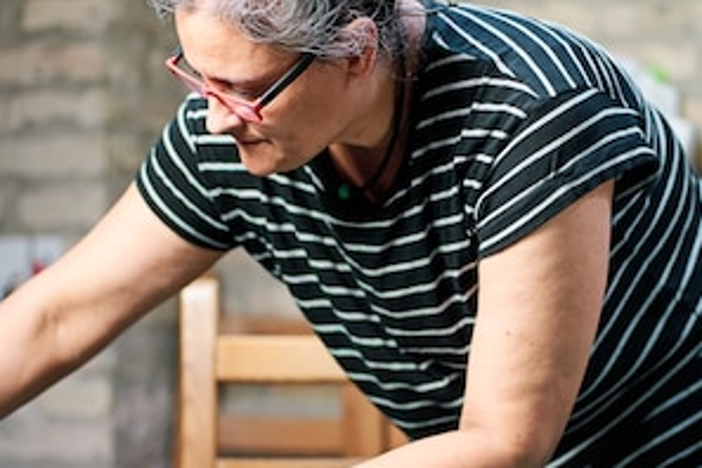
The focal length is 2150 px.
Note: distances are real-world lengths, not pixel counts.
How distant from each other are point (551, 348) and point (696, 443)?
36cm

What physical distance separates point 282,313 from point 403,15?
2.63 m

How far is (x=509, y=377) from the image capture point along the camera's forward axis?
189cm

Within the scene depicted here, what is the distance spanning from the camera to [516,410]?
1890mm

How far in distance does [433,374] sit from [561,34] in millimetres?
367

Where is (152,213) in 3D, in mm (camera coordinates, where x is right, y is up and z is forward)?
(-209, 21, 2273)

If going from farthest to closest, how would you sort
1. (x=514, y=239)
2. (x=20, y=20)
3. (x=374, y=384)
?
(x=20, y=20) → (x=374, y=384) → (x=514, y=239)

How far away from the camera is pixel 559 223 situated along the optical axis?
191cm

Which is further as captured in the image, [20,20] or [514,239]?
[20,20]

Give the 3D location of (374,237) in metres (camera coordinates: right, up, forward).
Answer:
(0.02, 0.00, 2.09)

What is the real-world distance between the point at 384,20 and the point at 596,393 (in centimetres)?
44

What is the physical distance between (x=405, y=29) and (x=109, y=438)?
2.36 m

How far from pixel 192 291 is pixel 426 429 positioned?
877 mm

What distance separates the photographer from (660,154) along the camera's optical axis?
2137 mm

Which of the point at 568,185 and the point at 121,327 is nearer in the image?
the point at 568,185

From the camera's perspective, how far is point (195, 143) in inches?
87.1

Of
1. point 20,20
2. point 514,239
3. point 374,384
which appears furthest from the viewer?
point 20,20

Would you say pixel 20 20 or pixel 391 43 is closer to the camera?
pixel 391 43

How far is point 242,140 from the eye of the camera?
1.99 m

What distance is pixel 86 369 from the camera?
4.28m

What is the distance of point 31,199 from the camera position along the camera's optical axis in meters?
4.37

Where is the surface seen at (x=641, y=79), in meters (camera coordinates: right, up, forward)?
(0.59, 0.31, 4.35)

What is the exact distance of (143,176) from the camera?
2.28 meters
